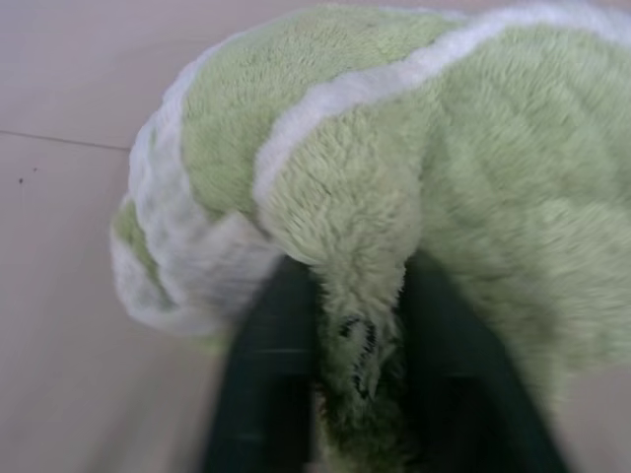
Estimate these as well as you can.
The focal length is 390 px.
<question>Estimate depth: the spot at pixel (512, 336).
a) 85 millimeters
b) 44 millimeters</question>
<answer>a)</answer>
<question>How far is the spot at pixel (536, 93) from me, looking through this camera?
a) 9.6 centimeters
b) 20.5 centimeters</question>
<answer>a)</answer>
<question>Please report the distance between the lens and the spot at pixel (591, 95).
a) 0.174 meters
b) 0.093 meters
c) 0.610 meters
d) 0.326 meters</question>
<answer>b)</answer>
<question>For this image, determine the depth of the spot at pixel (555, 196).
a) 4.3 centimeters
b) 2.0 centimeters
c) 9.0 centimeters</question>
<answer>c)</answer>
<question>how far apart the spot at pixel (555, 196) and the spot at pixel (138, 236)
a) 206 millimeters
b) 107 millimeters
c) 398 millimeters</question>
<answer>b)</answer>
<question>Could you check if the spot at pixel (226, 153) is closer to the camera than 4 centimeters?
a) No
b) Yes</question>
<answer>a)</answer>
